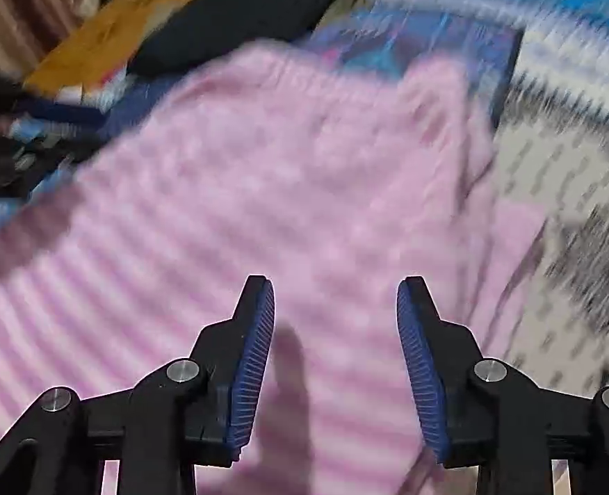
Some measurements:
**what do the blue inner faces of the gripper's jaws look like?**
they're covered in fine ridges.

**Of the point at <220, 199> and the spot at pixel <417, 323>, which sits deeper in the scene?**
the point at <220, 199>

**What's the range from the camera to the spot at pixel <64, 4>?**
136.9 cm

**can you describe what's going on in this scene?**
a gripper with two black jaws is held open over a rumpled piece of pink fabric. around it are other things that look like cloth, including a dark item, something mustard yellow and a pale patterned fabric on the right. the picture is rather blurry, especially toward the back.

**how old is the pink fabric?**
i can't tell how old it is from a photo.

